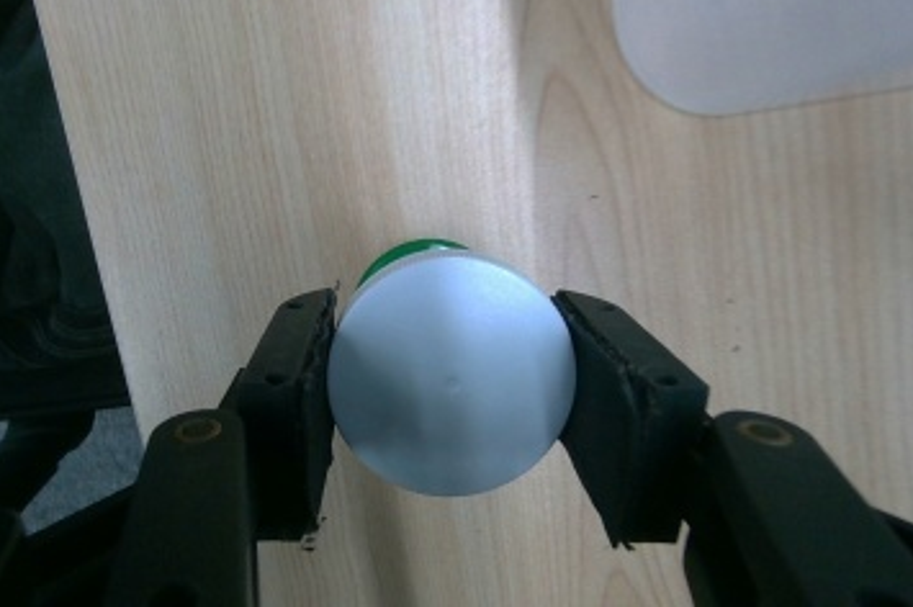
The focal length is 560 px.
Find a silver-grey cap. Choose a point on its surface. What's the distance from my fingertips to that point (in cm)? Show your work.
Where the fingertips would meet: pixel (438, 341), depth ≈ 11.2 cm
Silver-grey cap: pixel (446, 384), depth ≈ 8.6 cm
Forward = object depth − fingertip depth = 8.6 − 11.2 = -2.6 cm
Right of the fingertips ≈ -0.1 cm
Down from the fingertips ≈ 0.5 cm
Total distance = √(forward² + right² + down²) = √((-2.6)² + (-0.1)² + 0.5²) = 2.6 cm
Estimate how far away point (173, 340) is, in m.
0.159
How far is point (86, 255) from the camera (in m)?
0.251
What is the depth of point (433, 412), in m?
0.086
